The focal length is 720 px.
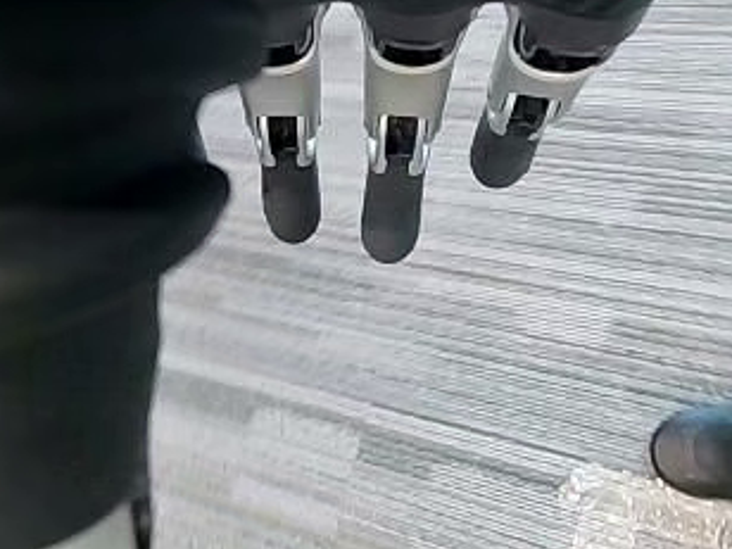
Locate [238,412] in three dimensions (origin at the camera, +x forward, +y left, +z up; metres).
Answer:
(0.640, 0.114, -0.123)

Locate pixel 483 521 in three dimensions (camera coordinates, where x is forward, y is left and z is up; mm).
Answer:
(536, -86, -182)

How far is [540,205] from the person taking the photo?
57.8 cm

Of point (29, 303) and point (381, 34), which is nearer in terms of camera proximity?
point (29, 303)

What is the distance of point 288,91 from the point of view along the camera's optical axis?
0.12m

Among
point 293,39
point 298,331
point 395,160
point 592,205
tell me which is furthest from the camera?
point 298,331

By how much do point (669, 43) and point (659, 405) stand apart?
0.925ft

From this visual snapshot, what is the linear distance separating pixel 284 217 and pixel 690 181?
45.6 centimetres

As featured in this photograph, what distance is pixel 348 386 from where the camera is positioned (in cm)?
60.4

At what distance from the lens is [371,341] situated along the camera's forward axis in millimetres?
606

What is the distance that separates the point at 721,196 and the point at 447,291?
212 mm

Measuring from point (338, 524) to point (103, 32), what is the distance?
0.57 m

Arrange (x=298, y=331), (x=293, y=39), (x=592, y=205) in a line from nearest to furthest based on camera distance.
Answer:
1. (x=293, y=39)
2. (x=592, y=205)
3. (x=298, y=331)

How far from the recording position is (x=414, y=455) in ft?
1.86

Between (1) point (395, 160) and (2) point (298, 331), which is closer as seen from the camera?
(1) point (395, 160)

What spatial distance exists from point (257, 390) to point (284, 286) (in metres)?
0.10

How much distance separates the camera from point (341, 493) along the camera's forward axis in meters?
0.58

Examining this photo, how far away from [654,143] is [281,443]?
38.8 cm

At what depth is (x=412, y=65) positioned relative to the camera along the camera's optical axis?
0.414ft

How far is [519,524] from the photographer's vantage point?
526 mm

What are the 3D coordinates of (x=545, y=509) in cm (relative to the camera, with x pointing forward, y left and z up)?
(52.1, -12.8, -16.8)

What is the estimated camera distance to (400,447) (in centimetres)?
57.5
